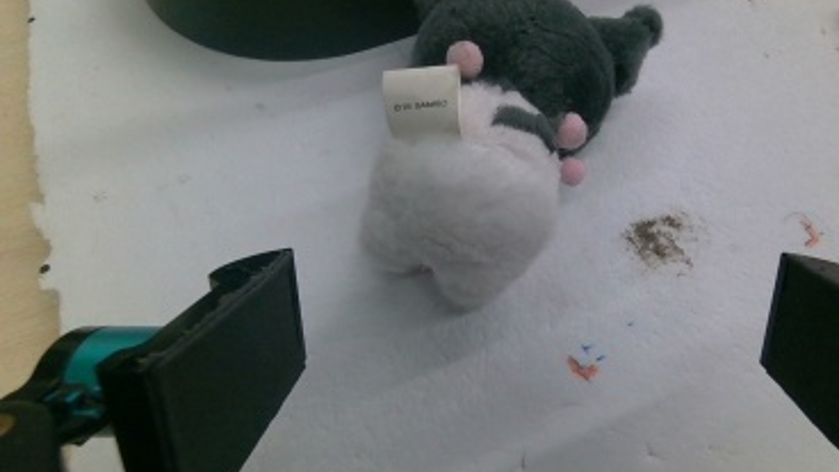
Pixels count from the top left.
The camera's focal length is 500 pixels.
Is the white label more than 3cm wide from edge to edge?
No.

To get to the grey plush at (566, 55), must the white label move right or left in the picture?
Right.

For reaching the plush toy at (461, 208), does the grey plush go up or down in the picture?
Down.

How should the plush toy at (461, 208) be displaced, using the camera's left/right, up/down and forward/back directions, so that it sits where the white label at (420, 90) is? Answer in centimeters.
Left 0.9cm, up 2.6cm, back 0.0cm.

